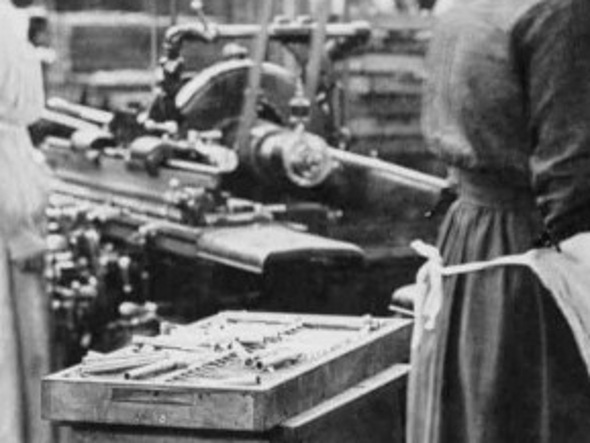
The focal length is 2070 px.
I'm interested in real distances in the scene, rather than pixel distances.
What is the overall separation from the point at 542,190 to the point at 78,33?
607cm

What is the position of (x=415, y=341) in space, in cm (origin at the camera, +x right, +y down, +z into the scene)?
(16, 16, 273)

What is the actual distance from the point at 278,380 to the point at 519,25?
83 centimetres

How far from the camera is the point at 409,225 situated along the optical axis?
4.89 metres

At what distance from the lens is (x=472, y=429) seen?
2.54 meters

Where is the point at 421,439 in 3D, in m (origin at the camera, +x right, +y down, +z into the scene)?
(0.16, 0.28, 2.66)

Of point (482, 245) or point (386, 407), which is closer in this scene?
point (482, 245)

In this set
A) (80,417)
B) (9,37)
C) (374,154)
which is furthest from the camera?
(374,154)

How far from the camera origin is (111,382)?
3026 mm

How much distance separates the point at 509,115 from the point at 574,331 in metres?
0.28

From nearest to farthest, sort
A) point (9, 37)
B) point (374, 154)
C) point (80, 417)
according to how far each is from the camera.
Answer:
1. point (80, 417)
2. point (9, 37)
3. point (374, 154)

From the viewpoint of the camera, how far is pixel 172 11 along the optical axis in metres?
5.24

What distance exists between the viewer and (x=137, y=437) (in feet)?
9.93

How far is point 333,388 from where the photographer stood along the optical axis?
127 inches

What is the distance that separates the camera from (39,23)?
7095 millimetres

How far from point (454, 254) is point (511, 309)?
122 mm

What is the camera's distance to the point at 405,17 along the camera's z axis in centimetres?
778

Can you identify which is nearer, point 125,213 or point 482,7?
point 482,7

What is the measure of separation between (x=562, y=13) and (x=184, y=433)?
97cm

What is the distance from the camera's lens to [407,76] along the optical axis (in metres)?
6.65

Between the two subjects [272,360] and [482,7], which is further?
[272,360]

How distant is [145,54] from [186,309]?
11.9 feet

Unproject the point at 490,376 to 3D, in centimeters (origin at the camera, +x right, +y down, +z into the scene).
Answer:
(24, 19, 252)
